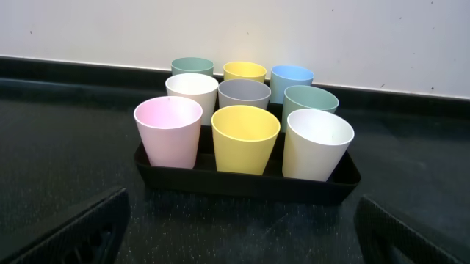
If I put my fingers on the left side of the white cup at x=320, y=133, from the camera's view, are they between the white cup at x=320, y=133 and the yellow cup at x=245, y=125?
yes
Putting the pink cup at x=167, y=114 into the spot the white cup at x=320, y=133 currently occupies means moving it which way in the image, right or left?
right
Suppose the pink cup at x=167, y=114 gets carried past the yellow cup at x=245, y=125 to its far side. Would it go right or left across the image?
right
